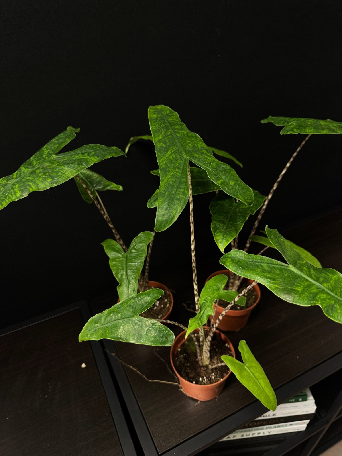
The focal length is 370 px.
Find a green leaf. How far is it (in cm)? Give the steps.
Position in the image: (177, 165)
Edges: (153, 106), (249, 204)
Size in pixels = sqrt((249 - 153)**2 + (204 - 106)**2) = 137 px
Real size ~ 19.5 cm
Distance from the camera = focal length * real size / size in pixels = 370 * 19.5 / 137 = 52.7 cm
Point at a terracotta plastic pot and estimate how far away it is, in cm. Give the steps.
Position in the image: (193, 387)
Edges: (182, 332), (210, 400)
Size in pixels = sqrt((210 - 182)**2 + (400 - 332)**2) = 74 px
Real size ~ 13.6 cm
Distance from the camera = focal length * real size / size in pixels = 370 * 13.6 / 74 = 68.0 cm
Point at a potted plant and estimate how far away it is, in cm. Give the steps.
Position in the image: (136, 303)
Edges: (168, 107), (195, 397)
Size in pixels = sqrt((195 - 168)**2 + (397 - 107)**2) = 291 px
Real size ~ 45.1 cm
Distance from the camera = focal length * real size / size in pixels = 370 * 45.1 / 291 = 57.3 cm
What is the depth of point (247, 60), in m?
0.832
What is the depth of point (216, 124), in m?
0.879
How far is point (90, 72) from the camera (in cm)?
70.7
